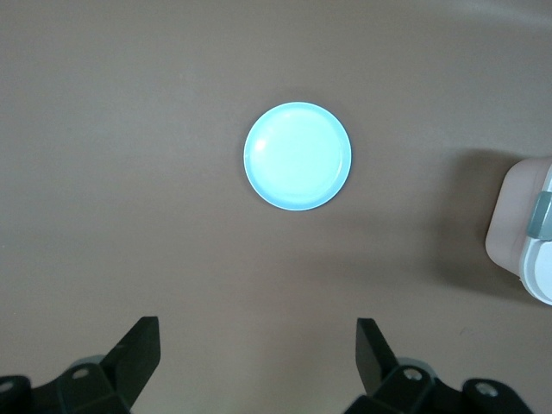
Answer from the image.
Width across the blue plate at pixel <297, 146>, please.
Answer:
Best guess: 18.5 cm.
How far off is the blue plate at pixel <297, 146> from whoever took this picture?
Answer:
Close to 58.9 cm.
